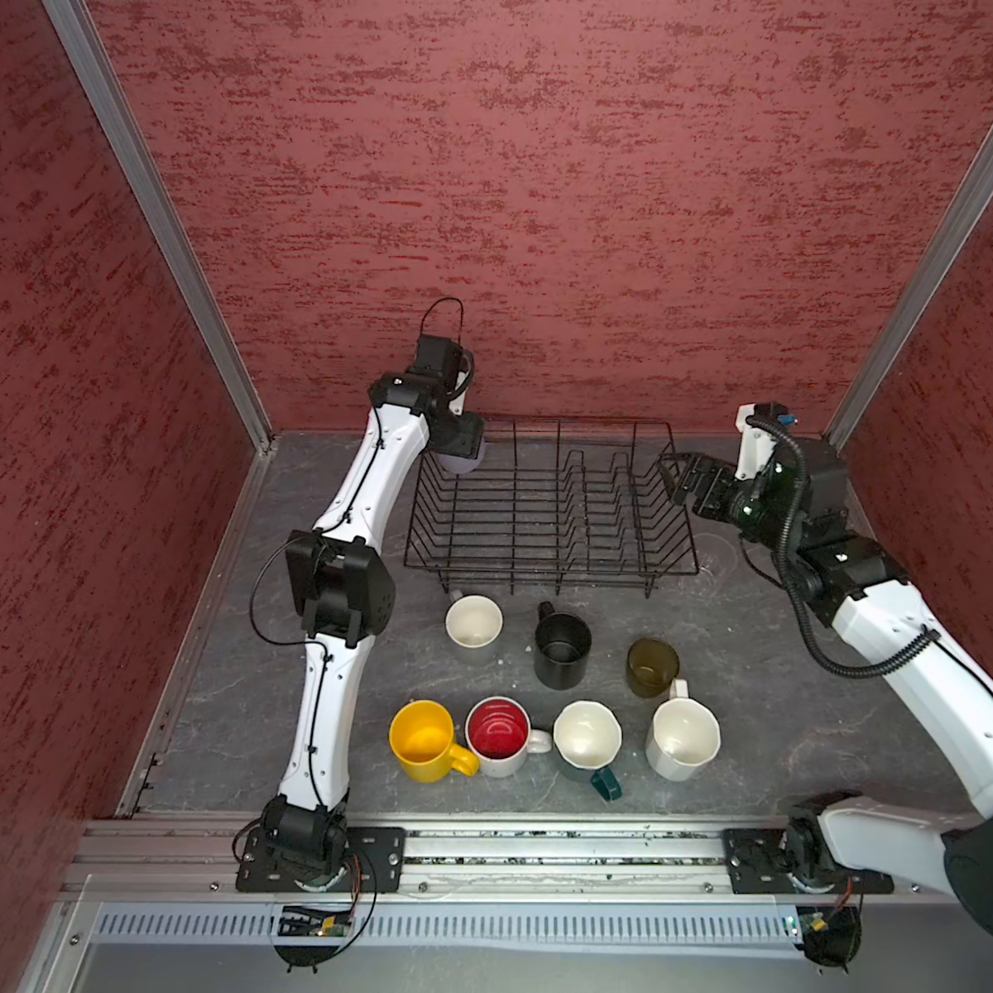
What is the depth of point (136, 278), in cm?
87.4
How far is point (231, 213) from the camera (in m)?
0.92
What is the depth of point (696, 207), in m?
0.91
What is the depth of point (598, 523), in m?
1.09
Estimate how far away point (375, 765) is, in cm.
83.0
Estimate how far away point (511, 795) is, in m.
0.81
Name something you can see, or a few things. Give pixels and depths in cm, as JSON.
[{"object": "black mug", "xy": [562, 641], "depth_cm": 91.3}, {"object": "white mug green handle", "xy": [588, 734], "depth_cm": 82.5}, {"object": "yellow mug", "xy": [422, 733], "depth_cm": 84.0}, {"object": "white mug grey outside", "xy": [471, 620], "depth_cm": 90.9}, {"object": "aluminium front rail", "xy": [446, 856], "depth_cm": 76.5}, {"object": "white mug red inside", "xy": [500, 731], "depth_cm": 85.6}]
